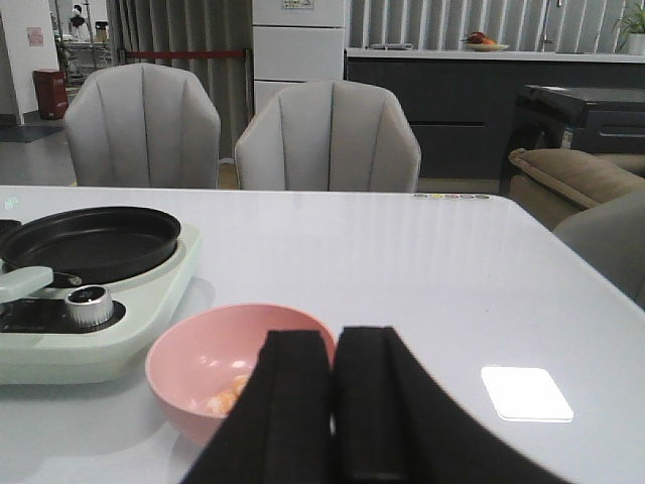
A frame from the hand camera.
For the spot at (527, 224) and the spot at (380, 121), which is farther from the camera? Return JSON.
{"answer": "spot at (380, 121)"}
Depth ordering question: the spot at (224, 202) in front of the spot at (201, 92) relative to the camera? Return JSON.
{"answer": true}
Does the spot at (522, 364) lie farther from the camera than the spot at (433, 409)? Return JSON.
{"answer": true}
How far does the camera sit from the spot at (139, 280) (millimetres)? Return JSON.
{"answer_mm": 439}
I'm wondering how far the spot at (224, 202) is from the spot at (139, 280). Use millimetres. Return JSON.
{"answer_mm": 417}
